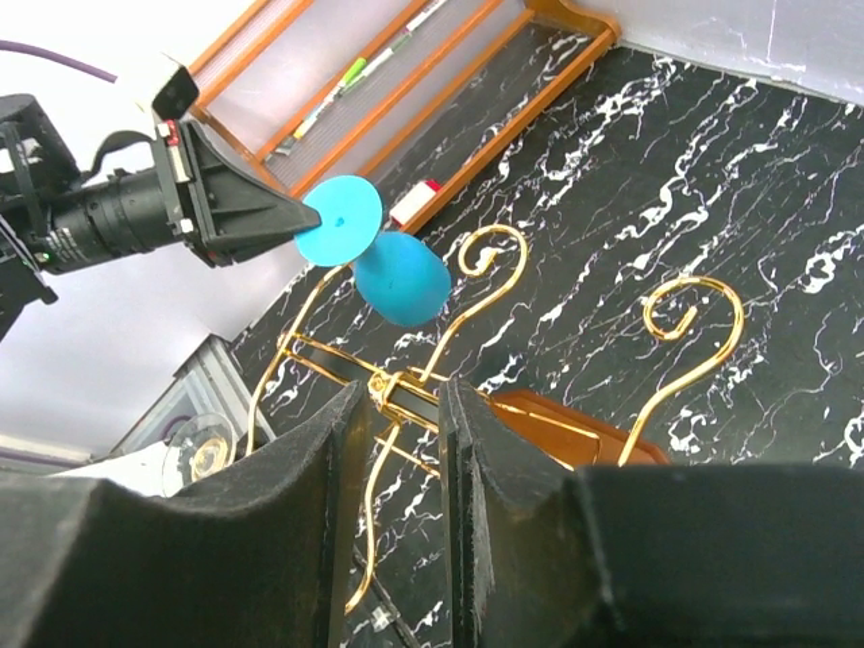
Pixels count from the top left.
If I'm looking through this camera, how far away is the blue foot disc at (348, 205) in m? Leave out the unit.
0.409
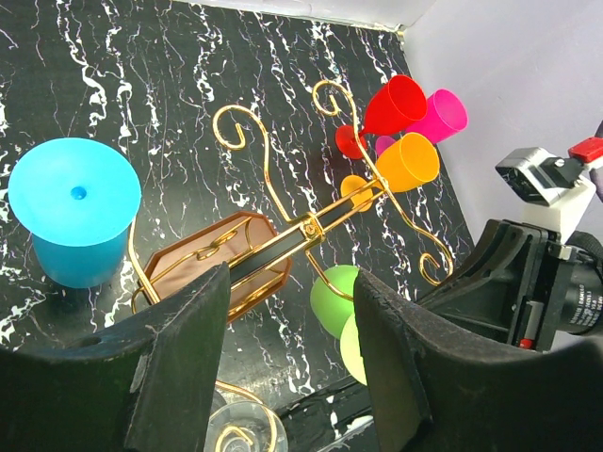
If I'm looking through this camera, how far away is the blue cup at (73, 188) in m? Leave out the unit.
0.239
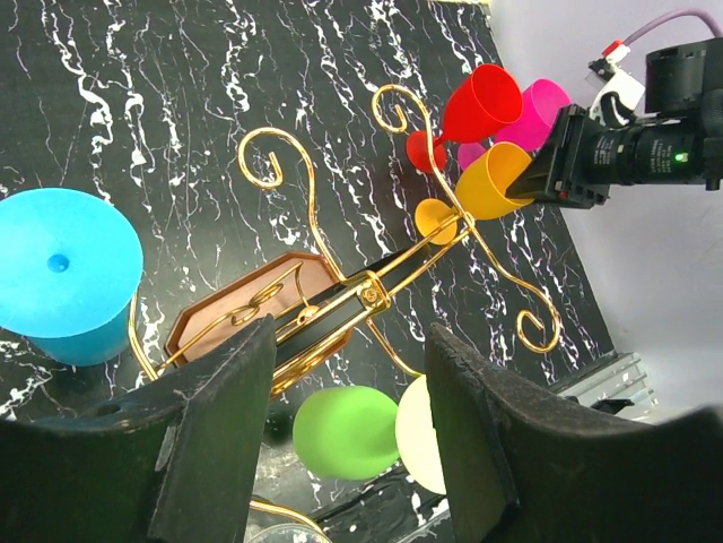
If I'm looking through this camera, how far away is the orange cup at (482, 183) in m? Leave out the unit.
0.531
